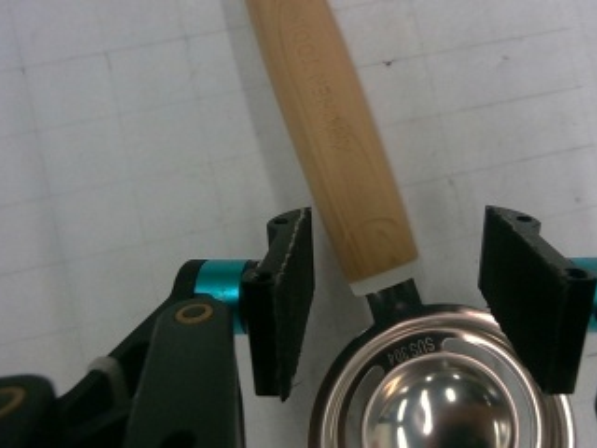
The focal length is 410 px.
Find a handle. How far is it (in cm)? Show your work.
Location: (319, 94)
Opposite edges: (295, 144), (370, 117)
Size in the image = √((370 − 295)² + (144 − 117)²) = 80 px
Real size ≈ 2.1 cm
Depth = focal length × real size / size in the image = 410 × 2.1 / 80 = 10.8 cm
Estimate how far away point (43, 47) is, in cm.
11.8
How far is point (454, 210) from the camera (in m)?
0.125
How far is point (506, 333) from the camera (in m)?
0.089
